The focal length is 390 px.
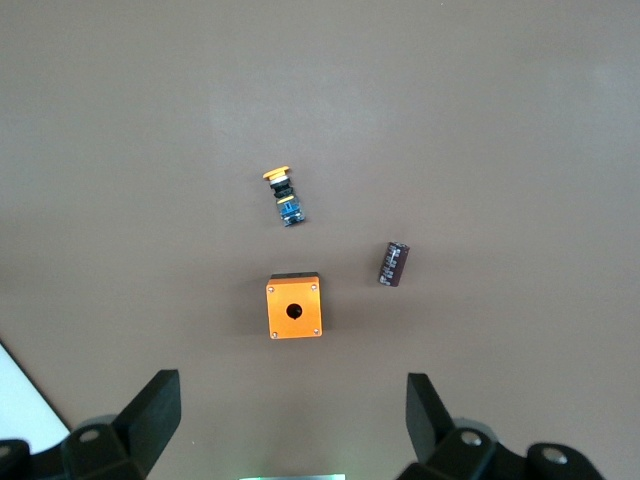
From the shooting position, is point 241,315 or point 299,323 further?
point 241,315

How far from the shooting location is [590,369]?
2.030 ft

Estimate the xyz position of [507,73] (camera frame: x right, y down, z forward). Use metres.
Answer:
(0.260, -0.236, 0.539)

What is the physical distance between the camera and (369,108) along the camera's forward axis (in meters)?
0.54

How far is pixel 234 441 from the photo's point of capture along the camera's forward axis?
0.63m

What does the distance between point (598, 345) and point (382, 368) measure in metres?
0.35

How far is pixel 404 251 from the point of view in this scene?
1.832 ft

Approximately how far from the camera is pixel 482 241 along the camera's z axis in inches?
22.82

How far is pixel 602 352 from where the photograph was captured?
0.61 m

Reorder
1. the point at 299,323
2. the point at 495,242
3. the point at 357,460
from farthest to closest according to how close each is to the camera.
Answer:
the point at 357,460 → the point at 495,242 → the point at 299,323

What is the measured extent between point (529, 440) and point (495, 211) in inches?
15.44

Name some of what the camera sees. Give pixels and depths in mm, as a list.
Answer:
- orange box (295, 308): 543 mm

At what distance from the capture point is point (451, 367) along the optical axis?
0.61 meters

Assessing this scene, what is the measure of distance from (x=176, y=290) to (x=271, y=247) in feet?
0.52

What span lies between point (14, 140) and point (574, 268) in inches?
33.28

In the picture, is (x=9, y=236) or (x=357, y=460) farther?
(x=357, y=460)

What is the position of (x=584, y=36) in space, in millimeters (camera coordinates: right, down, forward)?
(364, -285, 533)

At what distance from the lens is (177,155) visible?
0.55 metres
